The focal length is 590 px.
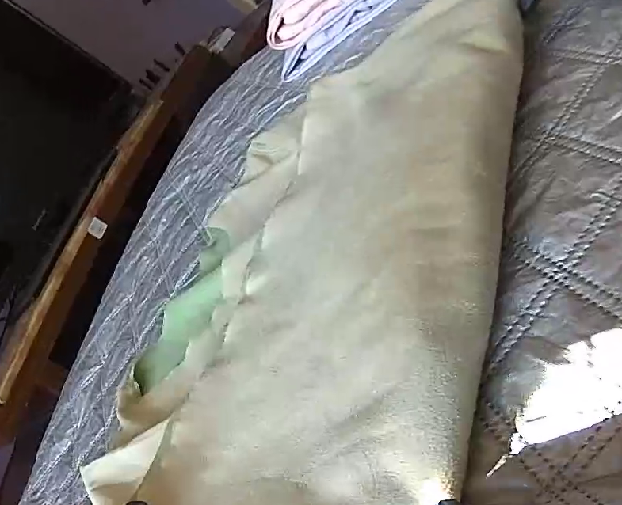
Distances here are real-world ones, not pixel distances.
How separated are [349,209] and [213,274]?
0.13 metres

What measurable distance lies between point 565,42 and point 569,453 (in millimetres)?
199

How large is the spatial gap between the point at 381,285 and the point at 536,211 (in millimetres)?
64

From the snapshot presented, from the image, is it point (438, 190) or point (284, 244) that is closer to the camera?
point (438, 190)

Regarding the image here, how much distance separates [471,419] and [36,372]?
37.68 inches

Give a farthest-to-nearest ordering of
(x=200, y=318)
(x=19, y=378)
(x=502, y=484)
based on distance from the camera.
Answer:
(x=19, y=378)
(x=200, y=318)
(x=502, y=484)

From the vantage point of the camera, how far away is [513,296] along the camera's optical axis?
0.618ft

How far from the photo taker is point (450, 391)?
6.56 inches

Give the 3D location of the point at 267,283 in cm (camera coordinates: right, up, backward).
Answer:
(-2.2, -1.6, -30.5)

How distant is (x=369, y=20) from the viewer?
0.49 m

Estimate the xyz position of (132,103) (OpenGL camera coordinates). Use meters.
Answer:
(-0.481, 0.428, -1.553)

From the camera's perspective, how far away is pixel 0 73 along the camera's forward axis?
1271 millimetres

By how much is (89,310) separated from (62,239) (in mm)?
182

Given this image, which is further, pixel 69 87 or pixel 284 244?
pixel 69 87

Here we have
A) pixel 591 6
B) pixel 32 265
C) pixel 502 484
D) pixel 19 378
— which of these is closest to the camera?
pixel 502 484

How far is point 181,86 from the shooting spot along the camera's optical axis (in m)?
1.46

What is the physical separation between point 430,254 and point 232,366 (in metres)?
0.12

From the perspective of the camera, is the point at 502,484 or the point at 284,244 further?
the point at 284,244

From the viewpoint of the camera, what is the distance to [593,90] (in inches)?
8.58

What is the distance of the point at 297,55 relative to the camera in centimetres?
53.7

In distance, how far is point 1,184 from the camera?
1197mm

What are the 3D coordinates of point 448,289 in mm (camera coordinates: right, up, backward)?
(45, -11, -191)

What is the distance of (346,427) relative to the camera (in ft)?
0.62
